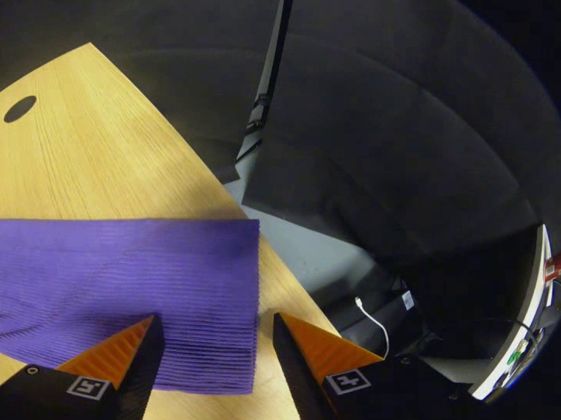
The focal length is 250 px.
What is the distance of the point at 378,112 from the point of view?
1.495ft

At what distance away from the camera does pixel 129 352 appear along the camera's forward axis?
7.5 cm

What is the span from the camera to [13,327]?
75mm

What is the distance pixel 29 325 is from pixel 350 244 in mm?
1024

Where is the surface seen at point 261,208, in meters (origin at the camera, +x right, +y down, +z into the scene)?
(-0.083, -0.008, 1.109)

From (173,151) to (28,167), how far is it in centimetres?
13.9

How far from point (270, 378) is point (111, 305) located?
0.112 m

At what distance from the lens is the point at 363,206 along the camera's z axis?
0.722m

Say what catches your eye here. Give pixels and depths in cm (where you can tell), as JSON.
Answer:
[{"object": "outstretched sleeve", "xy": [84, 284], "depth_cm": 11.1}, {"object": "table", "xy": [75, 145], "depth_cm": 14.7}, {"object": "white cable", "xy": [374, 322]}]

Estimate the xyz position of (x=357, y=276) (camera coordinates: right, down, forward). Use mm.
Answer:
(323, 289, 937)

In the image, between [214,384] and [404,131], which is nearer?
[214,384]

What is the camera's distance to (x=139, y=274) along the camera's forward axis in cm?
12.3

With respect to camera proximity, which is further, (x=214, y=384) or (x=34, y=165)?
(x=34, y=165)

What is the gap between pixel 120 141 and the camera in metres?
0.158

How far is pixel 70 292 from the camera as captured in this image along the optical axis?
0.347ft

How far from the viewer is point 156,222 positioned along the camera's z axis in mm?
139

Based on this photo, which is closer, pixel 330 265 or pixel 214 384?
pixel 214 384

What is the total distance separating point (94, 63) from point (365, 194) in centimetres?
68.5
